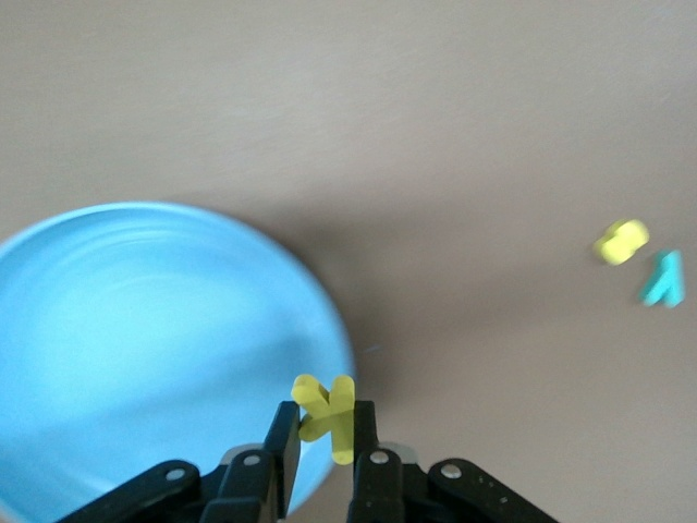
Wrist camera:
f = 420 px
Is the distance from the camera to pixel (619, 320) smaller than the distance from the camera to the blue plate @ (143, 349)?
no

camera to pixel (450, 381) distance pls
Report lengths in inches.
Roughly 10.1 in from the viewpoint.

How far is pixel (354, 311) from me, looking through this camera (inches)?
About 9.4 in.

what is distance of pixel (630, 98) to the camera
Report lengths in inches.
Estimated at 9.3 in.

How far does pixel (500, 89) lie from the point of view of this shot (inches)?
That's 8.8 in.

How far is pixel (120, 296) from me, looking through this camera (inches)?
Somewhere near 8.5 in.

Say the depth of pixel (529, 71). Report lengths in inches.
8.8 in.

